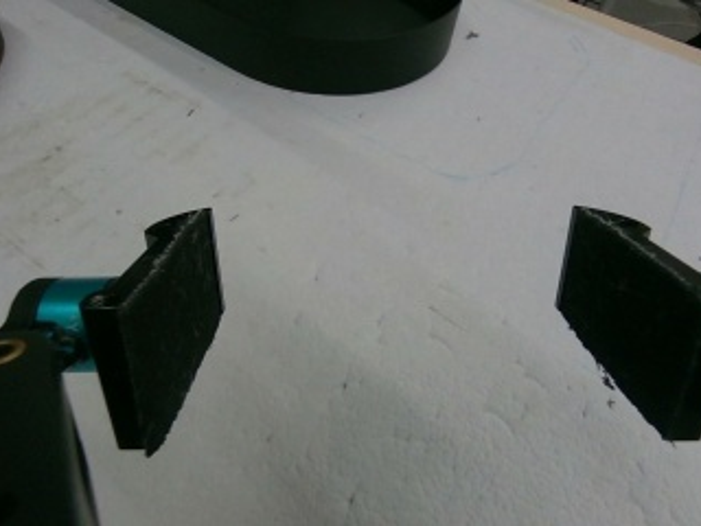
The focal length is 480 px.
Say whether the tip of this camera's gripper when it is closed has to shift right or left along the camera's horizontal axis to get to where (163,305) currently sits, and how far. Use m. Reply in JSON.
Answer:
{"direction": "left", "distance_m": 0.042}

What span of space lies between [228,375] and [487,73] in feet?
0.716

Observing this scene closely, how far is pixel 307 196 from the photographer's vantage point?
19.8 cm

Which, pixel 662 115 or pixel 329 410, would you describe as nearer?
pixel 329 410

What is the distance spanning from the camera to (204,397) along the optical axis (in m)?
0.144

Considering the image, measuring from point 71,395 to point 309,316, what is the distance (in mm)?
75

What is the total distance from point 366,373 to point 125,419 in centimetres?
8.9

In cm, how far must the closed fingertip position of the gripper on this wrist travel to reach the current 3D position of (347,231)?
7.9

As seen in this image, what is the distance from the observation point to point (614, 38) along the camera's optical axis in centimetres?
30.7

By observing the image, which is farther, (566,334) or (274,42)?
(274,42)

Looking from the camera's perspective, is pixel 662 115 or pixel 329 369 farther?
pixel 662 115

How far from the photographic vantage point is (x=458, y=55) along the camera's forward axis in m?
0.277

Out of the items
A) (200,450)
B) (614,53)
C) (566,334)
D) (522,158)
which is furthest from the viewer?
(614,53)

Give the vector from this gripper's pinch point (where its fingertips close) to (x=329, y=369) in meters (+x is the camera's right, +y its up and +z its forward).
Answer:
(-0.016, -0.028, 0.040)

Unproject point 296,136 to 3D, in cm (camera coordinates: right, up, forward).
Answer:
(-2.5, 5.8, 22.0)

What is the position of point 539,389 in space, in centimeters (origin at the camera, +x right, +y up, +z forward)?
(6.2, -4.1, 15.4)

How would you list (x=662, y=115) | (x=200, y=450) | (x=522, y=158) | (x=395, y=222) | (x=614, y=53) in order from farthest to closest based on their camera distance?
(x=614, y=53) → (x=662, y=115) → (x=522, y=158) → (x=395, y=222) → (x=200, y=450)

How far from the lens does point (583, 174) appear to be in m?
0.222

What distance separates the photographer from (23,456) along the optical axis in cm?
5.0

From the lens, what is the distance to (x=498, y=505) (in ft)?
0.433

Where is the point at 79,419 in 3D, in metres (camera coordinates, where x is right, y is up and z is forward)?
(-0.078, -0.045, 0.137)

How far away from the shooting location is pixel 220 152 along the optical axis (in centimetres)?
21.0

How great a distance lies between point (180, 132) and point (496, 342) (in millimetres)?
162

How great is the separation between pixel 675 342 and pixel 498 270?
0.347 feet

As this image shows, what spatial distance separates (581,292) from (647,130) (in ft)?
0.641

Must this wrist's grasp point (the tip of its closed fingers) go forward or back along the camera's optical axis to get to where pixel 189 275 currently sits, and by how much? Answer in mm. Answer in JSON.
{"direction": "back", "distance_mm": 17}

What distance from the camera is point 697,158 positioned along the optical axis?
0.237m
